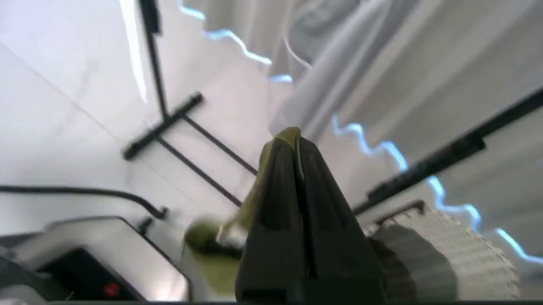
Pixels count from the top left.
Which is further into the scene, point x=417, y=133 or point x=264, y=69?
=> point x=264, y=69
How far away from the viewer does point x=14, y=120 sit?
=> 0.97 m
What depth would a depth sensor at the camera report for point x=127, y=24?
=> 1.29 m
depth of point x=329, y=149
=> 1.23 m
How far is point x=133, y=263 from where the picture was taken?
=> 0.65 m
